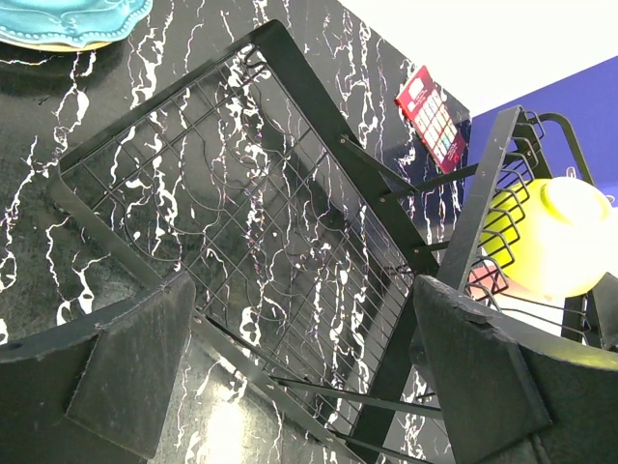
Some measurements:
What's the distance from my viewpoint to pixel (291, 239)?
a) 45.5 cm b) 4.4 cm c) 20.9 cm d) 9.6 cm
a)

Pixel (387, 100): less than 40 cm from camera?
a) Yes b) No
b)

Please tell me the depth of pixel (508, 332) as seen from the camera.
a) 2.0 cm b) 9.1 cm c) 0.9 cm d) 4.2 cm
b)

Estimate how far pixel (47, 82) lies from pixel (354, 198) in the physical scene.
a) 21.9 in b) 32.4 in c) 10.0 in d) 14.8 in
d)

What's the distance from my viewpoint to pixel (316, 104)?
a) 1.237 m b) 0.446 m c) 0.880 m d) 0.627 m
b)

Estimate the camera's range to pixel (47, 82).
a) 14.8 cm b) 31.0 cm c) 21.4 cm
b)

